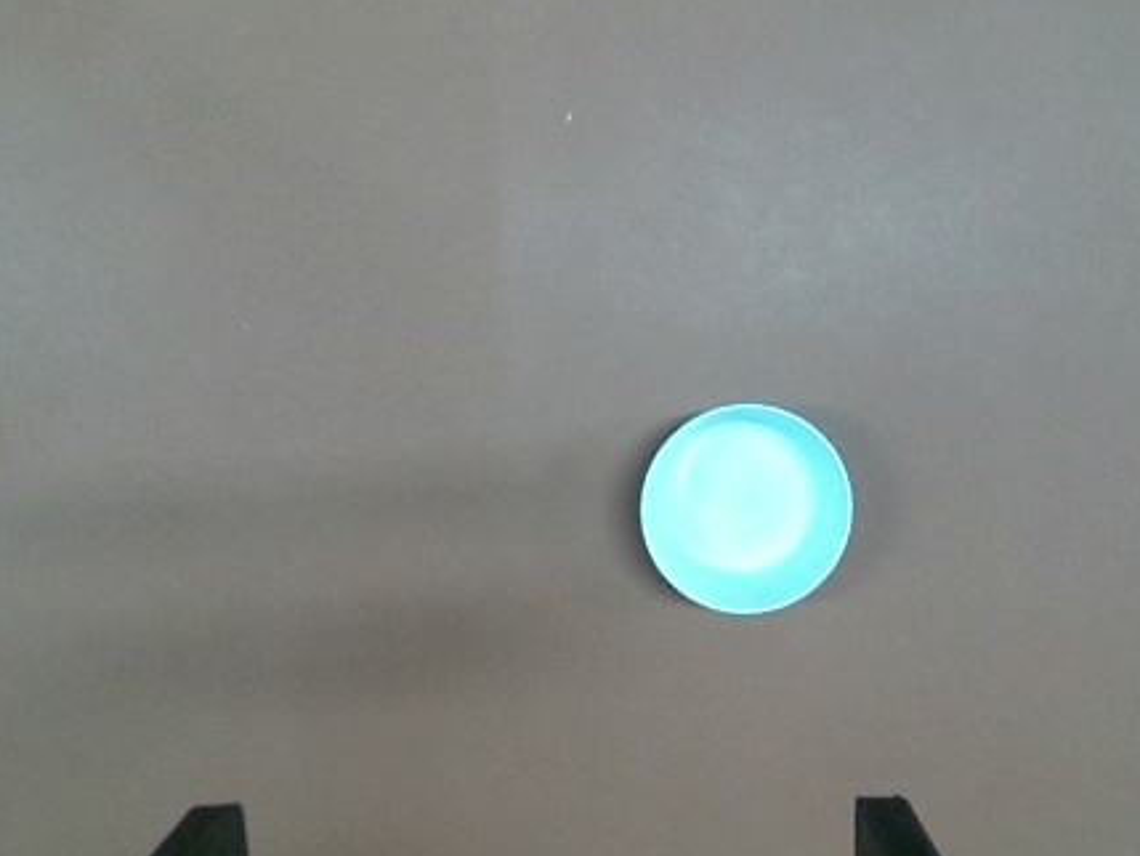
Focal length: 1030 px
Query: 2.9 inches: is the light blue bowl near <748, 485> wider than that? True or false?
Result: True
